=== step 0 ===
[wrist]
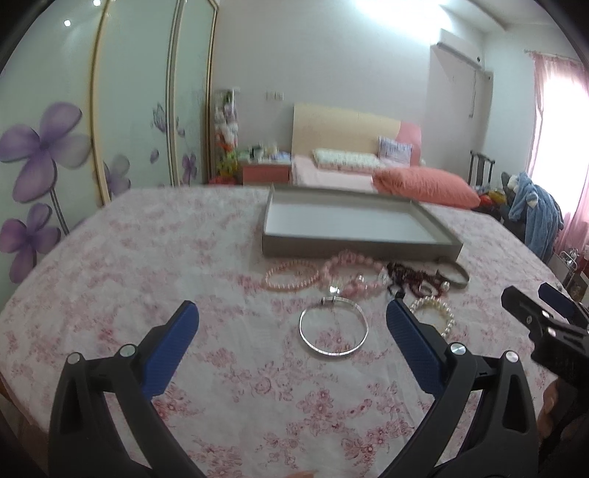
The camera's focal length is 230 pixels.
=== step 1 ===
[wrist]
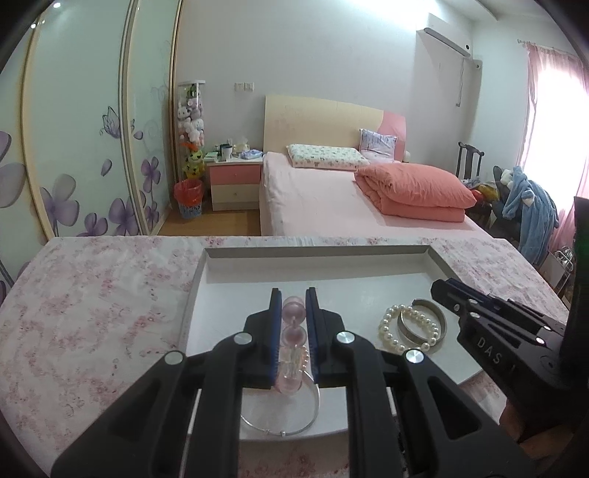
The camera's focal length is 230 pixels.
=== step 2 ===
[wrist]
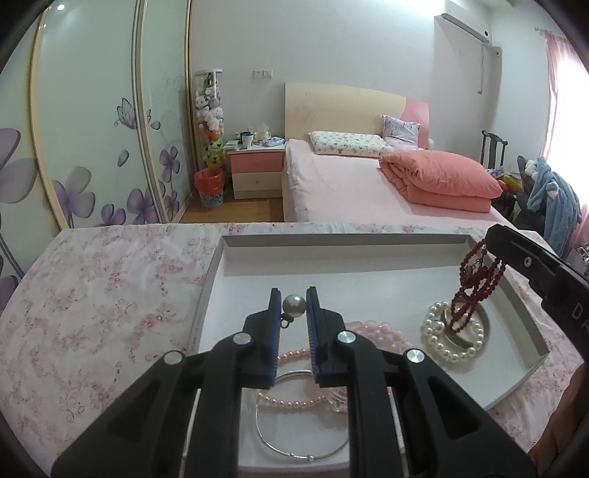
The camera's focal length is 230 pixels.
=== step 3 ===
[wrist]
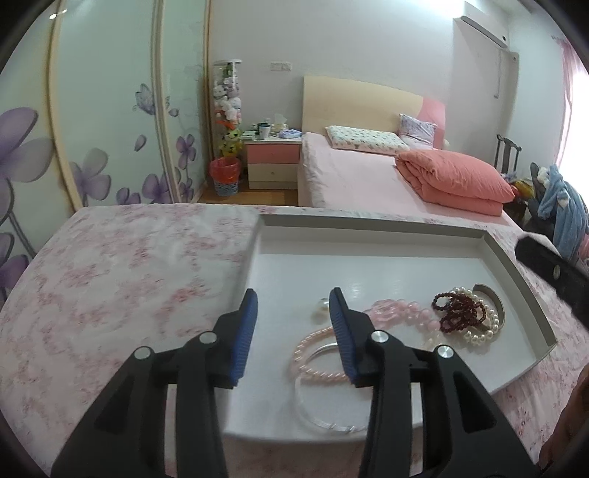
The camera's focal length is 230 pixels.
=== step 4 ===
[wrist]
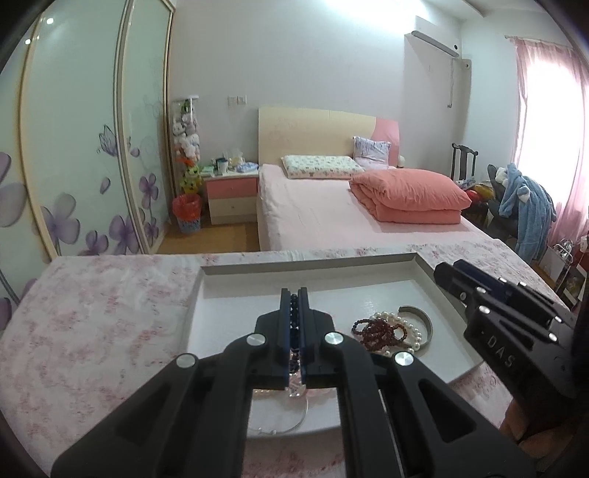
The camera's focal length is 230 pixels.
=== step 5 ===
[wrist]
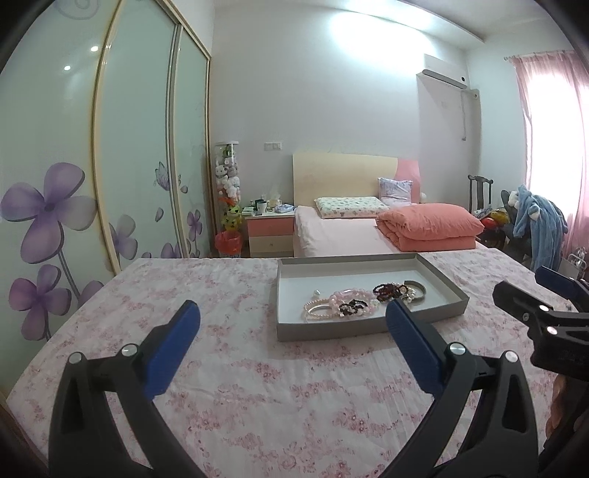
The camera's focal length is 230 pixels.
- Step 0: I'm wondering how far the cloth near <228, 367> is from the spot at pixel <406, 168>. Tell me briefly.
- That's roughly 1580 mm.
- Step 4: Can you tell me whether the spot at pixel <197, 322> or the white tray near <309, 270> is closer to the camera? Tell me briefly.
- Looks like the spot at pixel <197, 322>.
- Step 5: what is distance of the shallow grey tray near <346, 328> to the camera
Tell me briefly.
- 285 mm, roughly.
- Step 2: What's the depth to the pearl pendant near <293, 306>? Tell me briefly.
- I'd say 121 mm.
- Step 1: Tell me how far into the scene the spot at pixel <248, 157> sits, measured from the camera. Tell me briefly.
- 1798 mm.
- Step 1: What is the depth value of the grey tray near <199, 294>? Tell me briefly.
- The depth is 220 mm.
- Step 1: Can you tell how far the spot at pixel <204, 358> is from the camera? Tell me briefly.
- 70 mm, roughly.
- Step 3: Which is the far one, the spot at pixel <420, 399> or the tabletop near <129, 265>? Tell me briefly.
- I'd go with the tabletop near <129, 265>.
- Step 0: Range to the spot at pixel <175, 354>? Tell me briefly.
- Roughly 75 mm.
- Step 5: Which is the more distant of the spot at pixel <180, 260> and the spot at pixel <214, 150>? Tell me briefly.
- I'd go with the spot at pixel <214, 150>.
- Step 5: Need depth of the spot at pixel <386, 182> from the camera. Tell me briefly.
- It's about 2206 mm away.
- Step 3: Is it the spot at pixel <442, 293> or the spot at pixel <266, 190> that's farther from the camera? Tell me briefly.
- The spot at pixel <266, 190>, I'd say.
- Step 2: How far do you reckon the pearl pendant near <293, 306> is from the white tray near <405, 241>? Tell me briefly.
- roughly 186 mm
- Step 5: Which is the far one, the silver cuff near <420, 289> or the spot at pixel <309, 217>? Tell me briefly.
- The spot at pixel <309, 217> is more distant.
